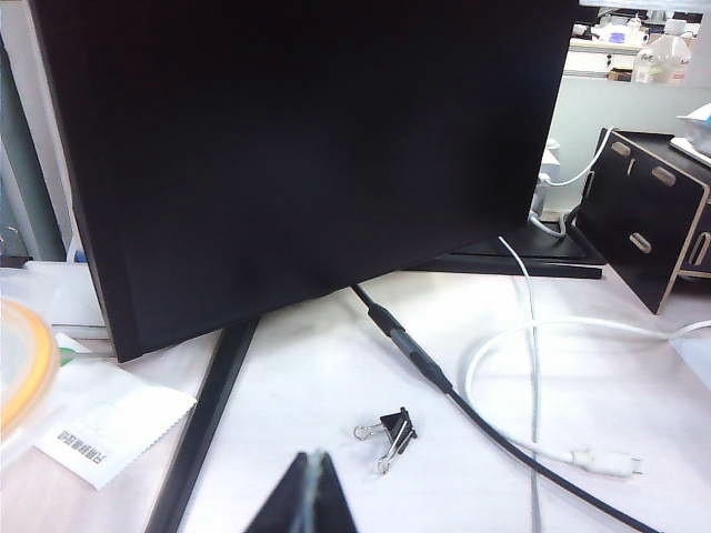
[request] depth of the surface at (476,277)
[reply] 496mm
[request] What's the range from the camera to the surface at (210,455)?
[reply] 291mm
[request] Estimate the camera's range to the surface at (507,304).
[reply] 455mm
